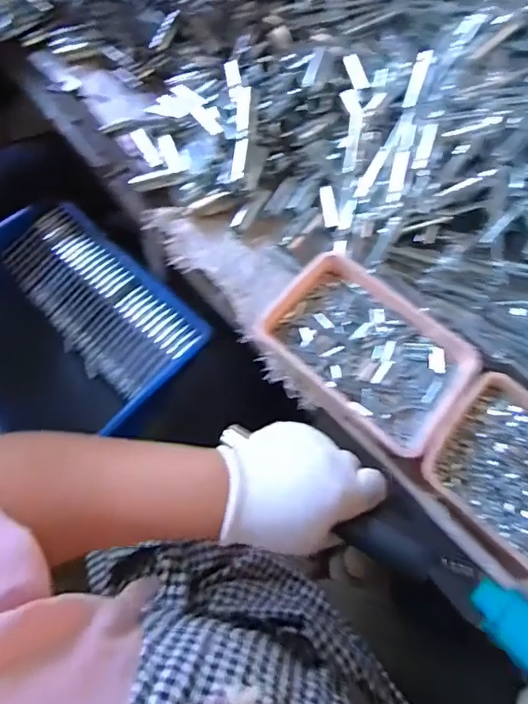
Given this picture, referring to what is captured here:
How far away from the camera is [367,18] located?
585mm

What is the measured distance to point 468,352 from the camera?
20.25 inches

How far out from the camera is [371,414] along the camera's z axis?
0.516 meters

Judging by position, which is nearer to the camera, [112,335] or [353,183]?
[353,183]

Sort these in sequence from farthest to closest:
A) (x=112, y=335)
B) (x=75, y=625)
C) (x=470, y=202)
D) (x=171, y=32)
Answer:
1. (x=112, y=335)
2. (x=171, y=32)
3. (x=470, y=202)
4. (x=75, y=625)

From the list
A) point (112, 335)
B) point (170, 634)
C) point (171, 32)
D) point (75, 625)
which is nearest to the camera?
point (75, 625)

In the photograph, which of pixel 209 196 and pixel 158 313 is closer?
pixel 209 196

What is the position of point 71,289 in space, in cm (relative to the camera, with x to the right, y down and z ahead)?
(-32.0, -11.2, 79.5)

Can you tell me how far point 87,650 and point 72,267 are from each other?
0.638 metres

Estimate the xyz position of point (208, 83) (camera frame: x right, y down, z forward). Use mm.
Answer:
(-81, -390, 634)

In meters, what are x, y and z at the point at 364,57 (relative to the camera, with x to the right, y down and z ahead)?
(0.138, -0.405, 0.595)

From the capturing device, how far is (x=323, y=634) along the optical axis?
52.1 cm

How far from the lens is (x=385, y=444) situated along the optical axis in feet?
1.632

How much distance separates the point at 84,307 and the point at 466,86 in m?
0.641

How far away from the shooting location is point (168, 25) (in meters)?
0.644

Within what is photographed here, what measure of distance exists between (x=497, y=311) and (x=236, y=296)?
30.2 cm

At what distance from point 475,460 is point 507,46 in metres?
0.490

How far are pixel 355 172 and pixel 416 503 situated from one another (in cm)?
36.5

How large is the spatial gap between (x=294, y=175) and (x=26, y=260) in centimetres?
49.2

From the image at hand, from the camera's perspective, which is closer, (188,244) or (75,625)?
(75,625)

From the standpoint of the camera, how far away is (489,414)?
1.695 feet

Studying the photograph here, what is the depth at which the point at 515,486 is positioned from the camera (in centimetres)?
49.5

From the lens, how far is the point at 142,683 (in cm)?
28.1
